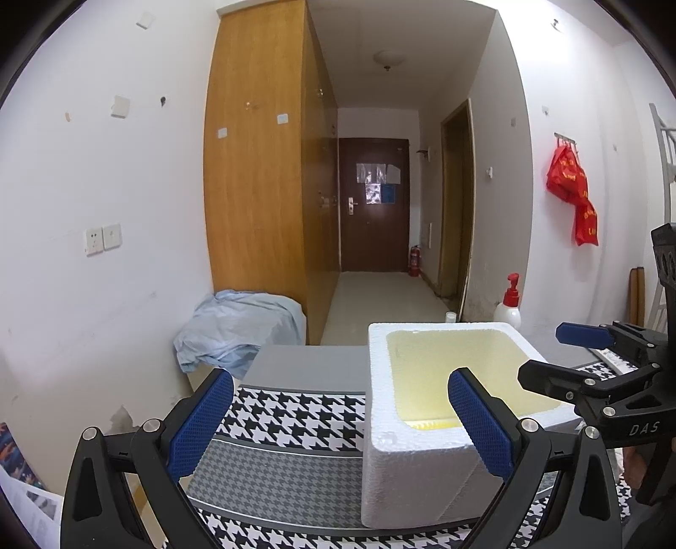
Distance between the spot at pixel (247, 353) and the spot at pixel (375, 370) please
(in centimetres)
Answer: 96.2 centimetres.
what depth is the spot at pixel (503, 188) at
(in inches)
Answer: 54.0 inches.
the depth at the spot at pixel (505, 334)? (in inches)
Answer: 9.9 inches.
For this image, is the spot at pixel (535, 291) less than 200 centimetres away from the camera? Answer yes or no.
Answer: Yes.
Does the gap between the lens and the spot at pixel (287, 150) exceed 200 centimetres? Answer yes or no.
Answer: No.
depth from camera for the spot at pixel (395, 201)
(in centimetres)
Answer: 361.6 centimetres.
